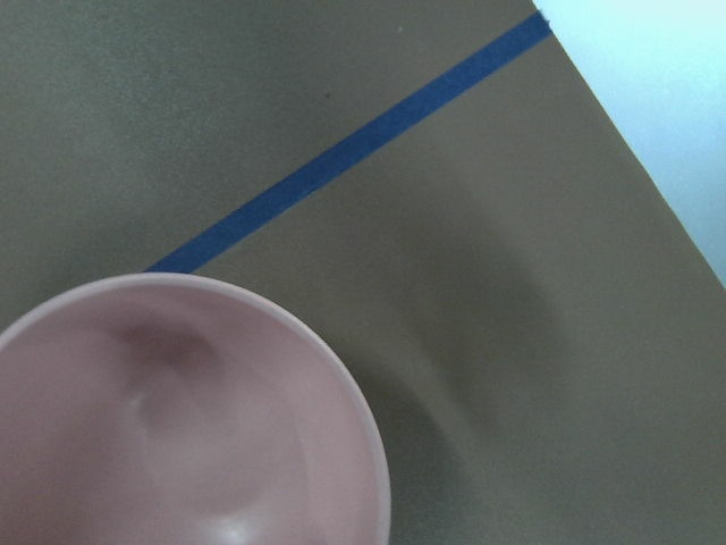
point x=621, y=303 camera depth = 195 mm
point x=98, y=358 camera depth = 170 mm
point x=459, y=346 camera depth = 193 mm
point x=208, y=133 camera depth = 192 mm
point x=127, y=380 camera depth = 179 mm
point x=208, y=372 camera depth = 189 mm
